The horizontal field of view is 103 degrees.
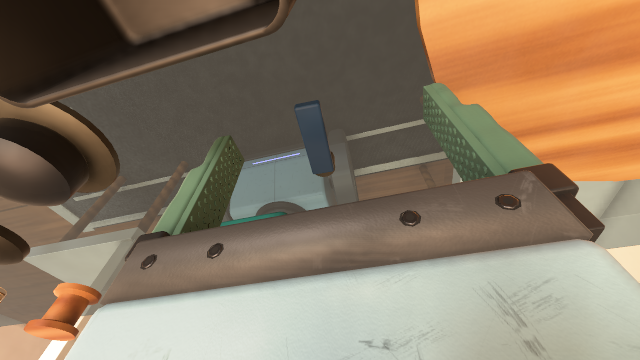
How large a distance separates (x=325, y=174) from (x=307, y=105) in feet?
0.215

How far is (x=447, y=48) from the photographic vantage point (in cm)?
16.6

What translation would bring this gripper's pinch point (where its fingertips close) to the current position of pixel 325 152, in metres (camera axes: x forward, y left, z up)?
(0.045, -0.002, -0.010)

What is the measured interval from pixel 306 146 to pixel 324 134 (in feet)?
0.055

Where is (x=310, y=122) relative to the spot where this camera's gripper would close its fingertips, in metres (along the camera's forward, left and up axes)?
(0.028, 0.009, 0.009)

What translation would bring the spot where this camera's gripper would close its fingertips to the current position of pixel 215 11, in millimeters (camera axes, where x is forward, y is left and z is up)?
(3, 65, 69)

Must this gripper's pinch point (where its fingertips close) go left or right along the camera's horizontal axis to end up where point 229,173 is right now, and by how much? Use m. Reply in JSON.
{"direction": "left", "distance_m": 0.053}

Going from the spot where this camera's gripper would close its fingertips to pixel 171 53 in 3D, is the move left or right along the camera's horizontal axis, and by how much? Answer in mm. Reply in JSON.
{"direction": "left", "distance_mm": 56}

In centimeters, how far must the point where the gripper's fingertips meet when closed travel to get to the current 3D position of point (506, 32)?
13.0

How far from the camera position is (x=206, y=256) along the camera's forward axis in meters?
0.067

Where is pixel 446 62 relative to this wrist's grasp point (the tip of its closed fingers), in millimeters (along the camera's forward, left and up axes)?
(22, -82, 48)

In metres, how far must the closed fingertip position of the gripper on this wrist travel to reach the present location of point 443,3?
0.101

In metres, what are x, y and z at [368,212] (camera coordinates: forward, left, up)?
(0.064, -0.012, -0.008)

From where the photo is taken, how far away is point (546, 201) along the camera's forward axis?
0.053 m

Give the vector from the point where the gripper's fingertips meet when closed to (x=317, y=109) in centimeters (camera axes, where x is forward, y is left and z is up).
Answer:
(2.2, 0.4, 1.6)

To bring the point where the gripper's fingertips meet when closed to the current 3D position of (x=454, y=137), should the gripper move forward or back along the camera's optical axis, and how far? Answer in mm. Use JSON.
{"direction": "back", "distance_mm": 45}

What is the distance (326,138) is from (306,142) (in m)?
0.015

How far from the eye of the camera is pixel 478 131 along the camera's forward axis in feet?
0.309

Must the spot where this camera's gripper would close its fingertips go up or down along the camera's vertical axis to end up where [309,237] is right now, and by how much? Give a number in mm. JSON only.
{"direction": "down", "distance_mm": 45}

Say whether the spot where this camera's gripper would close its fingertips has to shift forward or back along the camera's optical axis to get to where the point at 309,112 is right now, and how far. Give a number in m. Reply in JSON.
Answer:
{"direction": "forward", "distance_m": 0.023}
